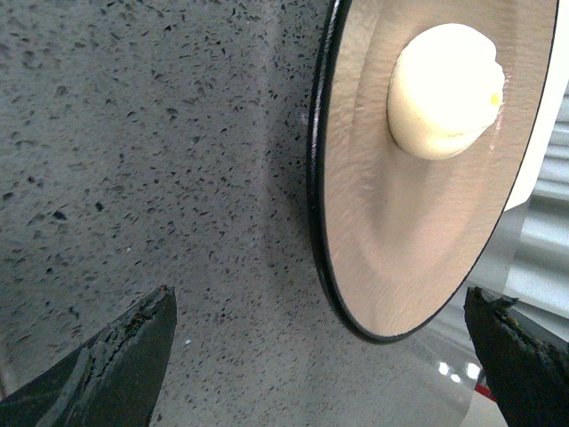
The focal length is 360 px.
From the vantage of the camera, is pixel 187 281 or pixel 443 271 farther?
pixel 443 271

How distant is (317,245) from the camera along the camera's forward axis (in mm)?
108

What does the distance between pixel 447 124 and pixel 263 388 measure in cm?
15.6

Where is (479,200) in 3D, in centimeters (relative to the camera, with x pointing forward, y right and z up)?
(23.2, 12.9, 1.1)

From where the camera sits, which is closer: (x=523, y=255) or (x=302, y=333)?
(x=302, y=333)

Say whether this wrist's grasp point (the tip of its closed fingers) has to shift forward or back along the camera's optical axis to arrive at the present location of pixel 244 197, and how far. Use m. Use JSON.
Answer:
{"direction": "forward", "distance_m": 0.042}

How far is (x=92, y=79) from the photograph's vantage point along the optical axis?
0.311ft

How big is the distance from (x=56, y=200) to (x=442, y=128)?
0.454ft

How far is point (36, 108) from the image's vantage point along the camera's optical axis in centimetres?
8.8

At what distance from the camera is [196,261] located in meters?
0.135

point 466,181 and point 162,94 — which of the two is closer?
point 162,94

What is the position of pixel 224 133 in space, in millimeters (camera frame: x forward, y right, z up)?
(128, -22, 30)

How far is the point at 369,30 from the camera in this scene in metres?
0.108

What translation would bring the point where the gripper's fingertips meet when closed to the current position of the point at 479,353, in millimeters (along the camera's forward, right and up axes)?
(-7, 44, -14)

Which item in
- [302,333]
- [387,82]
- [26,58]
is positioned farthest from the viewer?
[302,333]

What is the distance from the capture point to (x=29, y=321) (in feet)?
0.329

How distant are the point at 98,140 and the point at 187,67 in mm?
36

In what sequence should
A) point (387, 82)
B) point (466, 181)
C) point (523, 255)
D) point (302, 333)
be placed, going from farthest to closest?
point (523, 255), point (466, 181), point (302, 333), point (387, 82)

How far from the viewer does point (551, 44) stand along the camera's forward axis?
0.692 ft

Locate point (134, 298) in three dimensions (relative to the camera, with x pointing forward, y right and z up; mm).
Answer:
(121, -52, -28)

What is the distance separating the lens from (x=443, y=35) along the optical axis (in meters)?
0.141

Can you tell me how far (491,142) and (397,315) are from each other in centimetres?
13.7

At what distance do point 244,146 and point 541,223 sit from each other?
1.997ft

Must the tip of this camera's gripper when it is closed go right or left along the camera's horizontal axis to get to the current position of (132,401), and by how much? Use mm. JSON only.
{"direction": "left", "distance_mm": 42}

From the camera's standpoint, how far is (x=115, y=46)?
0.096 meters

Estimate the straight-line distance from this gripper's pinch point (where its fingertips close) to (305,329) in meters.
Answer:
0.106

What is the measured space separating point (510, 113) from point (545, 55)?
3.6 cm
